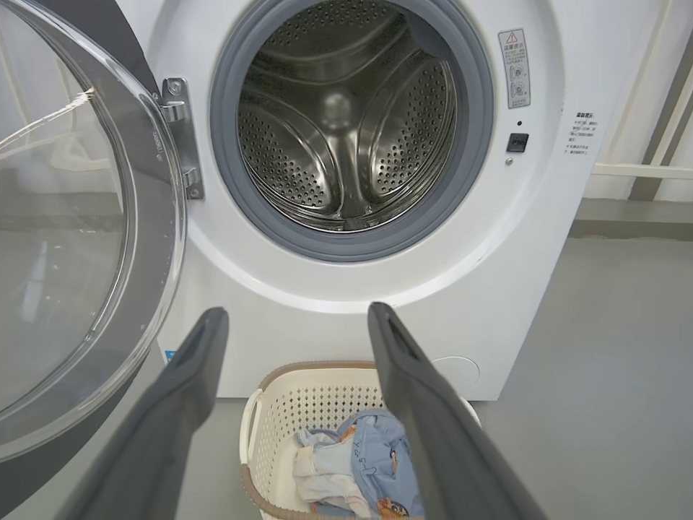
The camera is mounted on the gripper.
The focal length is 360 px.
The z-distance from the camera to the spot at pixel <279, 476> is 20.1 inches.
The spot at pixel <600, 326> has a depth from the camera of 34.6 inches.
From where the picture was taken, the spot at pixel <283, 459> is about 20.9 inches away.
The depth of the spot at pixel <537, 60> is 15.3 inches.
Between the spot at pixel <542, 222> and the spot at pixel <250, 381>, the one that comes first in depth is the spot at pixel <542, 222>.
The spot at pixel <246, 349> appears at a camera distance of 21.4 inches.
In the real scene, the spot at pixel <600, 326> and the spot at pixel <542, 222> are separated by 22.4 inches, point to point.
